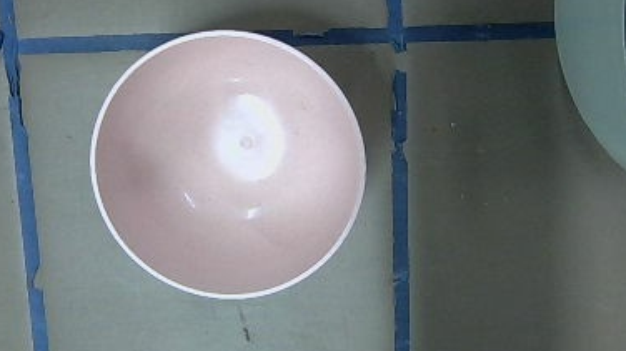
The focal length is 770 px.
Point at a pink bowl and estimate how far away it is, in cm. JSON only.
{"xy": [230, 148], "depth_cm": 47.2}
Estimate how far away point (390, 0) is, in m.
0.46
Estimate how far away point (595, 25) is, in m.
0.37
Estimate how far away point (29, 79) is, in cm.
47.7
